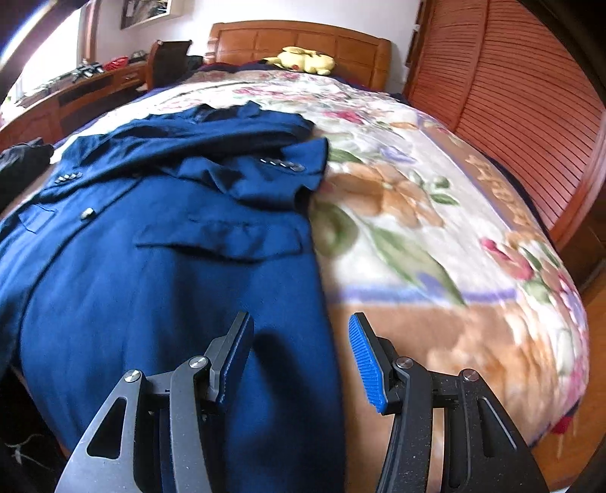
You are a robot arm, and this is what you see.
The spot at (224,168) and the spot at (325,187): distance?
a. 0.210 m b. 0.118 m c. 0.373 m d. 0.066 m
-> b
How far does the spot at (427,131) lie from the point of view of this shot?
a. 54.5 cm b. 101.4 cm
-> a
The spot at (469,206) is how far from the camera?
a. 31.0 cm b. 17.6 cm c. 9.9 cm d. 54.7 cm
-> a
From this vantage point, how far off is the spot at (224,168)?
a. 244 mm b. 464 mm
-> a
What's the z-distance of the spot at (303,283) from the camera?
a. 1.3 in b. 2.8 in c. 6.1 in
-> c
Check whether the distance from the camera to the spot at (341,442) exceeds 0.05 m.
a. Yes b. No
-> a
